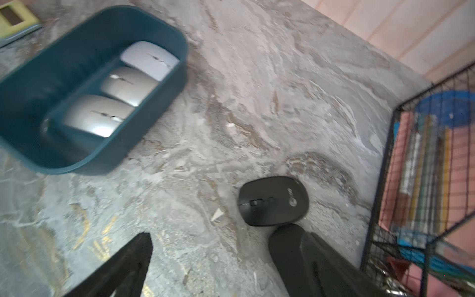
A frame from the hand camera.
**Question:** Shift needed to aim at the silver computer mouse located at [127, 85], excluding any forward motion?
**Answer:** left: 6.3 inches / up: 2.0 inches

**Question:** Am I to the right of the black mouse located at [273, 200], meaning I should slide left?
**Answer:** no

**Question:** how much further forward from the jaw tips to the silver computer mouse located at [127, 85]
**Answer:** 8.2 inches

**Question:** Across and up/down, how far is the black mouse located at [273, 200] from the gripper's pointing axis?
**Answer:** right: 2.2 inches / down: 2.6 inches

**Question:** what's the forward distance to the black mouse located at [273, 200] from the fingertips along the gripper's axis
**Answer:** 3.9 inches

